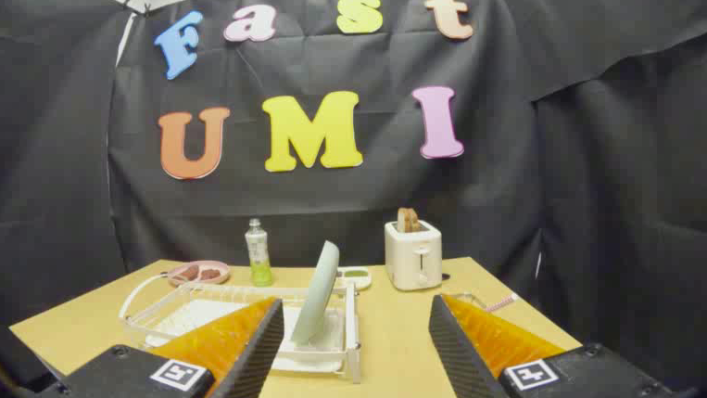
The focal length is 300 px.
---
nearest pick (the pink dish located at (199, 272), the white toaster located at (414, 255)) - the white toaster
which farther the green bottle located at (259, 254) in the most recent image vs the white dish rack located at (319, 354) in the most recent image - the green bottle
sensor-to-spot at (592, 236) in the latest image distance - 68.5 centimetres
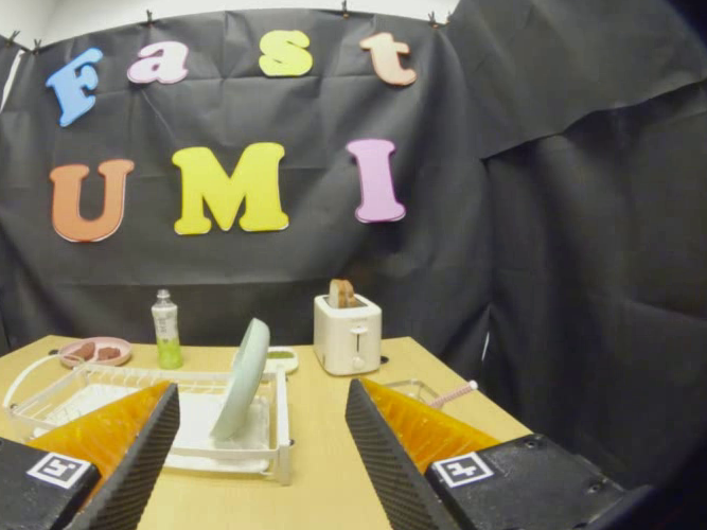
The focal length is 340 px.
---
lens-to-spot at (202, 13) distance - 87.0 centimetres
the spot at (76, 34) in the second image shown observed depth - 74.5 centimetres
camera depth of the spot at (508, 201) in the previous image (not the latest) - 102.6 centimetres
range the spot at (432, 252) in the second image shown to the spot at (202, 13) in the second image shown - 135.1 centimetres
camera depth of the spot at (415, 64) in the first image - 101.9 centimetres
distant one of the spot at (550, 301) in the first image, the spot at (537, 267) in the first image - the spot at (537, 267) in the first image
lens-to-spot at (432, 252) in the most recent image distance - 112.6 centimetres
